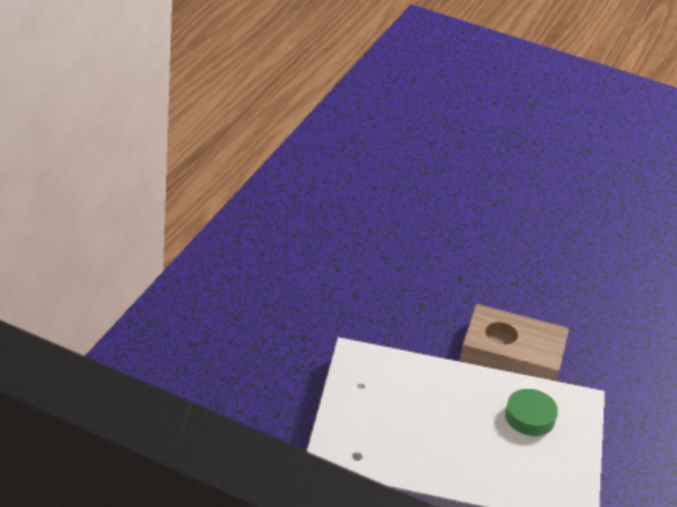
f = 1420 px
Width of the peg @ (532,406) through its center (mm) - 32 millimetres
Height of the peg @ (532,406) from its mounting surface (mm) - 10 millimetres
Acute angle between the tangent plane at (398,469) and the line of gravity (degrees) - 90 deg
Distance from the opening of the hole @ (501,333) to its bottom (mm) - 8 millimetres
